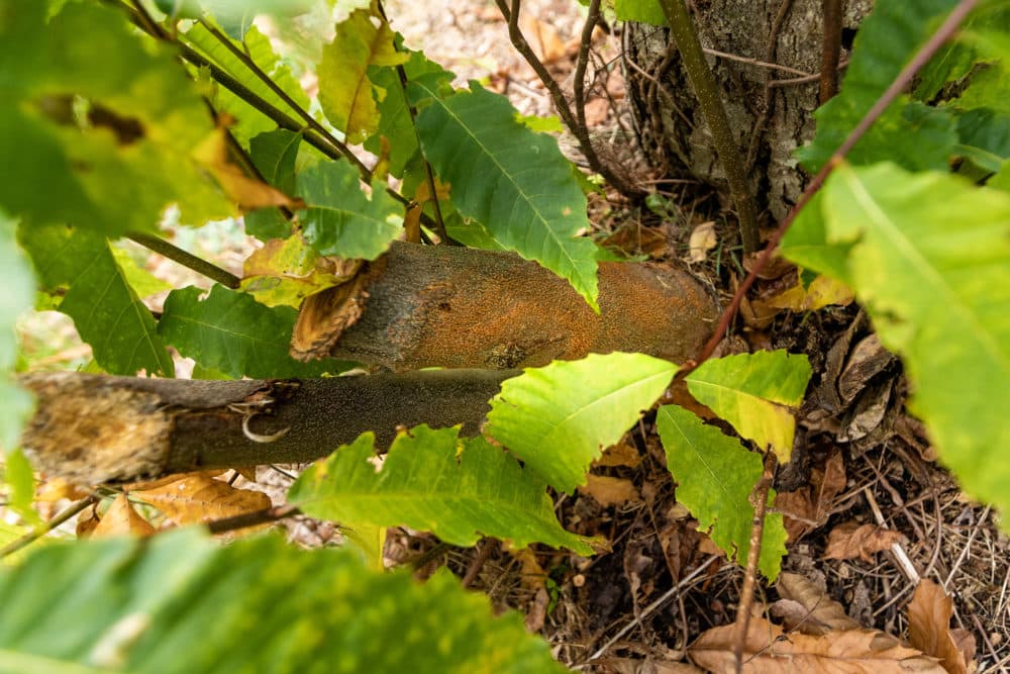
Operator: Between the brown dried leaf at [203, 499] and the yellowing leaf at [433, 489], what's closest to the camera?
Robot: It's the yellowing leaf.
